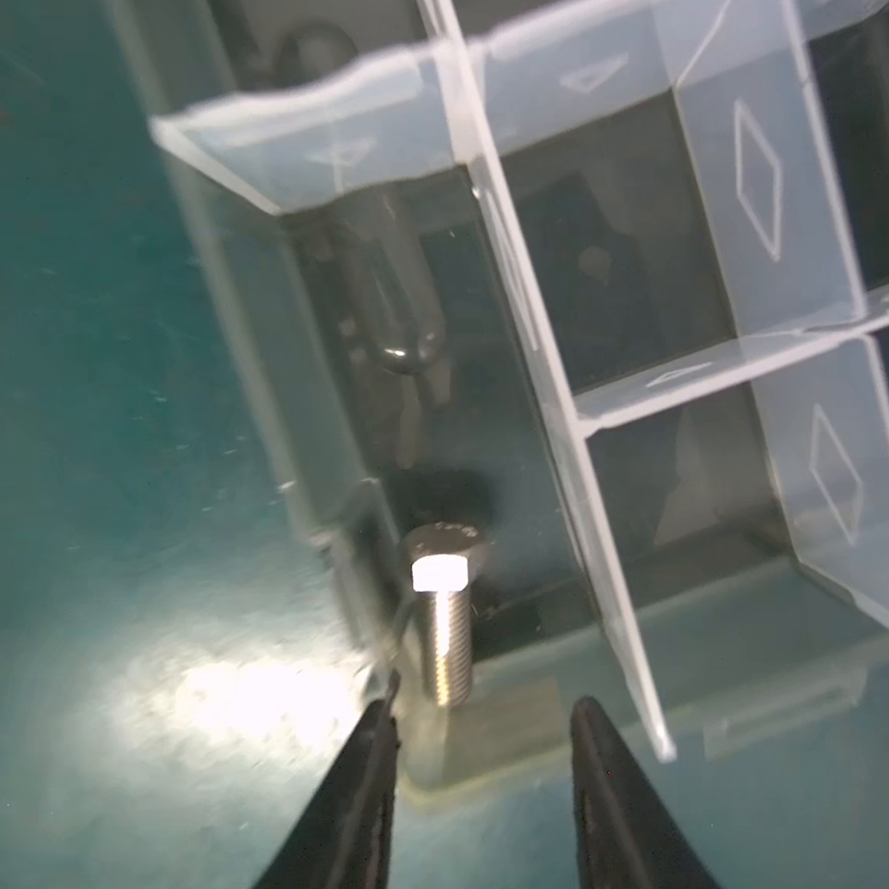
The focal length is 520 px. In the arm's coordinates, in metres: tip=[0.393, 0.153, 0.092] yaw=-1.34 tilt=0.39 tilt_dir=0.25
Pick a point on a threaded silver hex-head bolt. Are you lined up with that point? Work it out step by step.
Threaded silver hex-head bolt: pixel (442, 620)
Going straight down, the gripper lands at: (472, 600)
Gap right in the picture ≈ -0.008 m
Gap up in the picture ≈ -0.005 m
Picture right, in the arm's axes = (cos(yaw), sin(yaw)) = (cos(-1.34), sin(-1.34)) = (0.229, -0.973)
Picture up, in the arm's axes = (-sin(yaw), cos(yaw)) = (0.973, 0.229)
Move = gap right * picture right + gap up * picture up = -0.008 * (0.229, -0.973) + (-0.005) * (0.973, 0.229) = (-0.007, 0.007) m
New position = tip + move = (0.393, 0.153) + (-0.007, 0.007) = (0.386, 0.160) m
Length of the move = sqrt((-0.007)^2 + 0.007^2) = 0.010 m
Lined up (within 0.02 m)? 0.010 < 0.02, so yes
